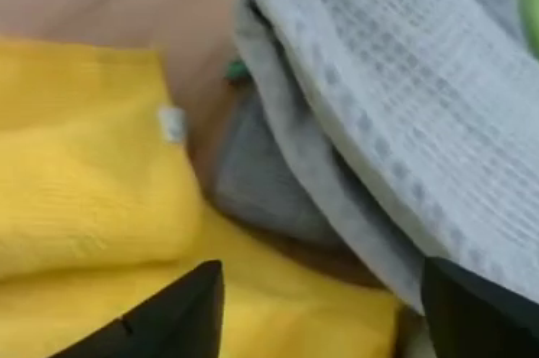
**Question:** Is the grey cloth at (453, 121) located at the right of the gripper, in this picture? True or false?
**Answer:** True

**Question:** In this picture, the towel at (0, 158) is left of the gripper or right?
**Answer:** Left, I think.

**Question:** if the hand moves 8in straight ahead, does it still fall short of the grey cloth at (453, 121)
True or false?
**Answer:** False

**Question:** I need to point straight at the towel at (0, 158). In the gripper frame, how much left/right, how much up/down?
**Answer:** You'd move 8.2cm to the left and 2.3cm up.

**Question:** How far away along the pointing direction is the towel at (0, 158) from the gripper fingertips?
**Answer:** About 2.0cm, forward only.

